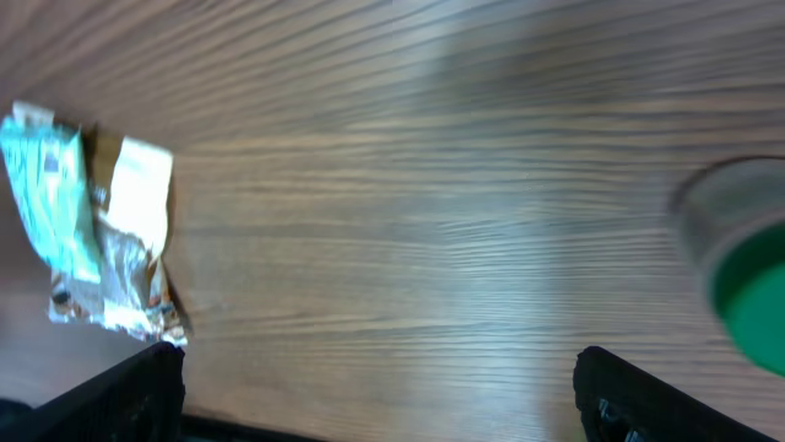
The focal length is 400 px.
Should a planner that only sees the right half of the picture be able to grasp the green lid near x=751, y=275?
Options: no | yes
-> yes
If a tag for the gripper must sit beside it facing the green-lidded jar near x=729, y=203, should it go on the gripper's left or right side?
Options: left | right
-> right
The green lid near x=751, y=275 lands on which side, left or right, if the image is flipped side-to-side?
Options: left | right
-> left
If the photo is trimmed a little at a time from the top, which of the green lid near x=751, y=275 or the green-lidded jar near x=729, y=203 gets cut off first?
Options: the green lid | the green-lidded jar
-> the green-lidded jar
